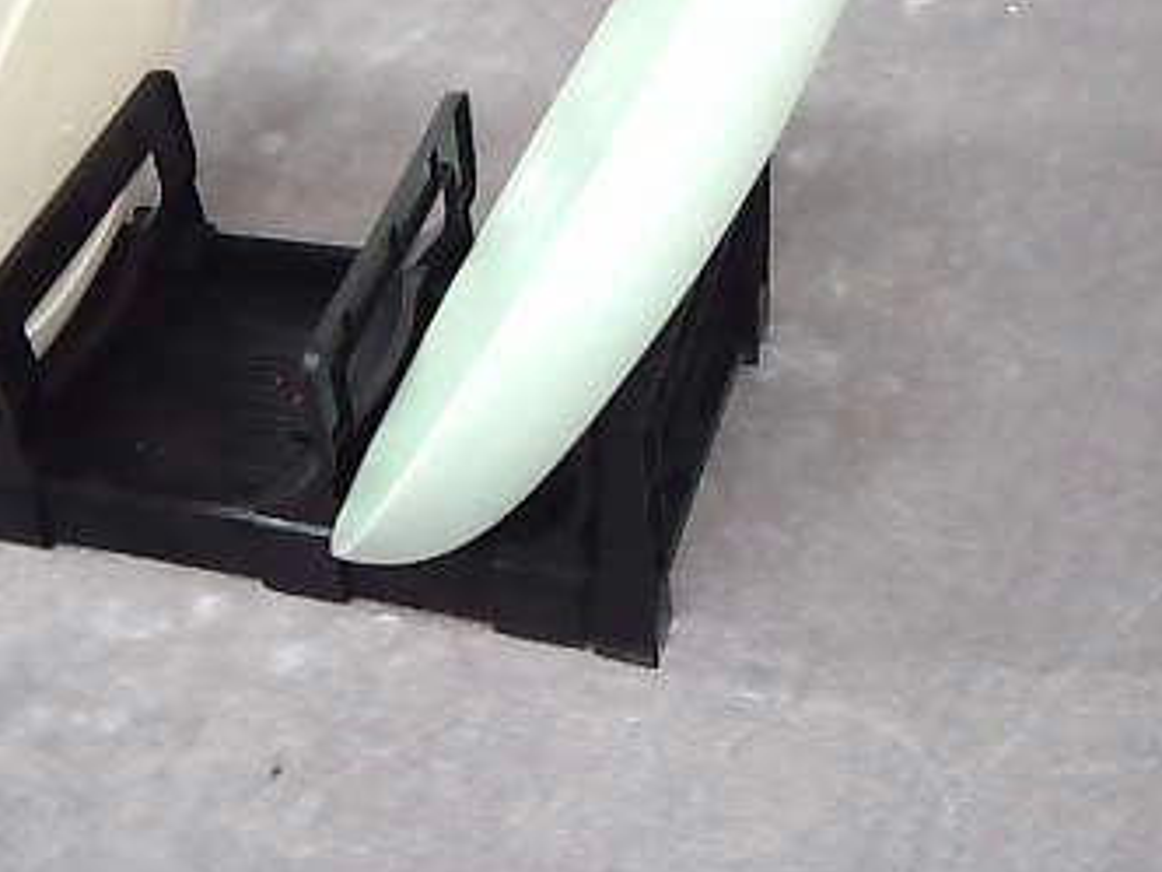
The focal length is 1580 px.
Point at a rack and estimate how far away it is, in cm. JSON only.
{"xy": [190, 428], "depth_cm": 43.5}
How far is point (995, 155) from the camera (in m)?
0.463
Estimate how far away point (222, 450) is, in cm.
42.9
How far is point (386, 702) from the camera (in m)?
0.372
